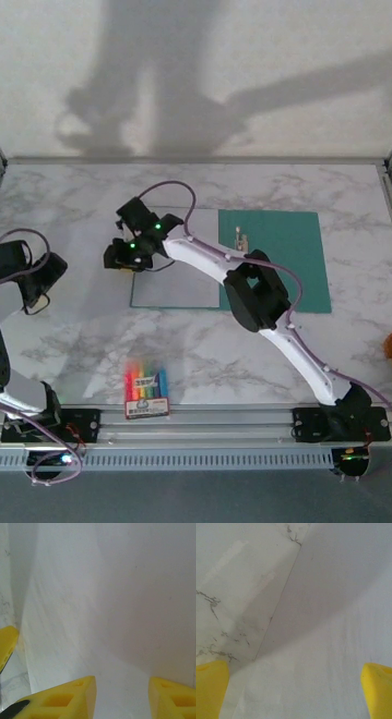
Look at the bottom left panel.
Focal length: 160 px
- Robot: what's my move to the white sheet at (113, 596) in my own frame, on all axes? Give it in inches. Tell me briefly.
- Estimate: 0.2 inches to the left, 1.7 inches up and 1.1 inches forward.
